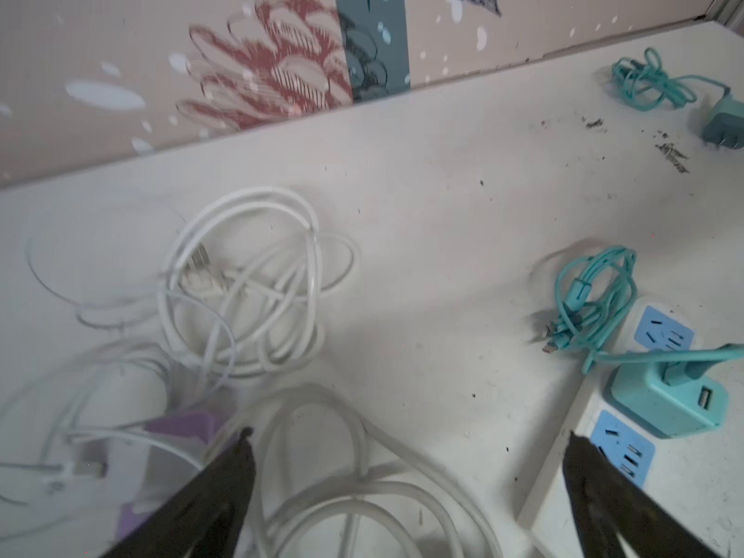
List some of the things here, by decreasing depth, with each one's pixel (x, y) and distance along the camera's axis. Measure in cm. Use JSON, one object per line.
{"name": "teal cable", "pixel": [634, 78], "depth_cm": 40.8}
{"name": "white cable", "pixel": [287, 274], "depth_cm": 27.7}
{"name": "teal cable", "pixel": [583, 324], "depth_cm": 23.7}
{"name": "white cable", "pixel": [272, 536], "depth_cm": 19.9}
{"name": "white power strip", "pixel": [546, 514], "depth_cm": 18.0}

